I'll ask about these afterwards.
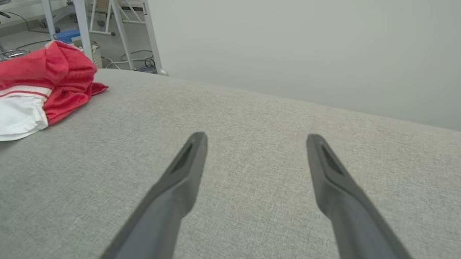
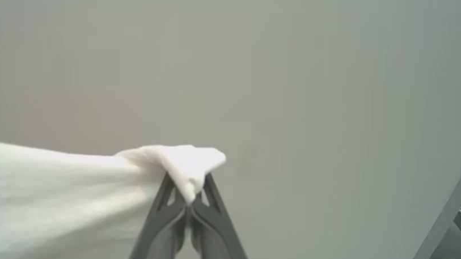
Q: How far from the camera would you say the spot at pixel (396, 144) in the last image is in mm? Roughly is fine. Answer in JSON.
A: {"value_mm": 399}
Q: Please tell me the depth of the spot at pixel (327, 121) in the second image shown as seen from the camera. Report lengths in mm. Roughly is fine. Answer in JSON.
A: {"value_mm": 370}
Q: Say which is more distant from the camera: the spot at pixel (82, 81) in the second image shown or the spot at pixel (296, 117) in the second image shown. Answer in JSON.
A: {"value": "spot at pixel (296, 117) in the second image shown"}
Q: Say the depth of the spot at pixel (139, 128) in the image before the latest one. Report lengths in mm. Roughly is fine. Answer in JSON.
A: {"value_mm": 354}
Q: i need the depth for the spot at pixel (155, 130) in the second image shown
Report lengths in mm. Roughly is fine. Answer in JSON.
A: {"value_mm": 334}
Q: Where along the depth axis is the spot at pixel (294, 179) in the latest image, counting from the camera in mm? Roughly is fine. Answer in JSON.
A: {"value_mm": 393}
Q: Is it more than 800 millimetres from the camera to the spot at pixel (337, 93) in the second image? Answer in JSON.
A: {"value": false}
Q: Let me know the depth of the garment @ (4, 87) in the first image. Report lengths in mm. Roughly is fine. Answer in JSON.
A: {"value_mm": 381}
